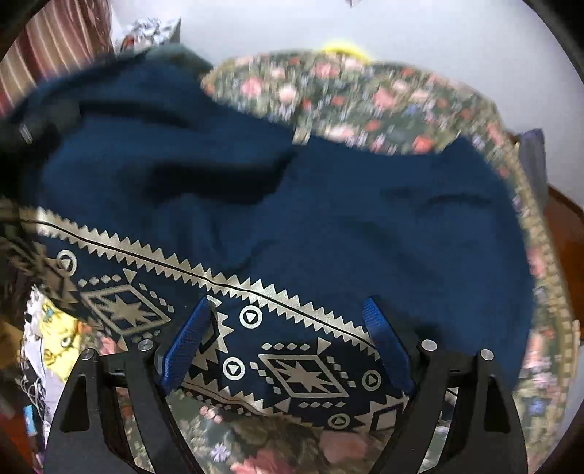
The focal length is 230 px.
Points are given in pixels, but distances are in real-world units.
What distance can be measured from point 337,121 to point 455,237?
29.8cm

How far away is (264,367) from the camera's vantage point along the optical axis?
0.107 m

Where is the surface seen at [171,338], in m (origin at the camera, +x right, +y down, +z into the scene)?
(-0.044, 0.038, 0.073)

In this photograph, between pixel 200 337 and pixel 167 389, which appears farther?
pixel 200 337

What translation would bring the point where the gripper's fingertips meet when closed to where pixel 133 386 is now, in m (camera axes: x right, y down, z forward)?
(-0.048, 0.009, -0.083)

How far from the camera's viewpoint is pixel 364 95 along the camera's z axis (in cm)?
34.5

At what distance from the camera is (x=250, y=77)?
372 millimetres

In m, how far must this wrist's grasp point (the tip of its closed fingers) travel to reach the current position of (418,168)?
0.149

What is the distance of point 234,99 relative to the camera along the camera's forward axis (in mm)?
366

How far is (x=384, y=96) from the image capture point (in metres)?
0.330

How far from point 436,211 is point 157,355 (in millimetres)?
182

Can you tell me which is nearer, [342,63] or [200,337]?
[200,337]

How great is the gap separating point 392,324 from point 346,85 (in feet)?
1.509

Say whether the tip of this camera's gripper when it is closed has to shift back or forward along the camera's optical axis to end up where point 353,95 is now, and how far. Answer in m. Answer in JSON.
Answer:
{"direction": "forward", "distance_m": 0.224}

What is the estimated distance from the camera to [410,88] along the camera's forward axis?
12.37 inches

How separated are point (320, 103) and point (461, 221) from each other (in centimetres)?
35.5

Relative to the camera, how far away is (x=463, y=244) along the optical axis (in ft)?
0.381

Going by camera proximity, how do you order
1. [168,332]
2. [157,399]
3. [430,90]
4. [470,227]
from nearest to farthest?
[157,399], [168,332], [470,227], [430,90]

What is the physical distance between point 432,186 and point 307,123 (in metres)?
0.292

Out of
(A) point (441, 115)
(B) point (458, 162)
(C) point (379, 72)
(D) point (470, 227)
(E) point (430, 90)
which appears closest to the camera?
(D) point (470, 227)

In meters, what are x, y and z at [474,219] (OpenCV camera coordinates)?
(0.138, -0.016, 0.120)

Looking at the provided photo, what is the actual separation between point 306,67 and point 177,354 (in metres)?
0.538

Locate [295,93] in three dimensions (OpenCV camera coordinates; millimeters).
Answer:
(20, -284, 366)

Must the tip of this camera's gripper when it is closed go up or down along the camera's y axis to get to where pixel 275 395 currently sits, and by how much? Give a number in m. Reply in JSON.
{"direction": "down", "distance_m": 0.047}

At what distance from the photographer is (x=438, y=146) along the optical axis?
242 millimetres

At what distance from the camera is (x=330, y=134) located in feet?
1.055

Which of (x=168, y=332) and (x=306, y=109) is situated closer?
(x=168, y=332)
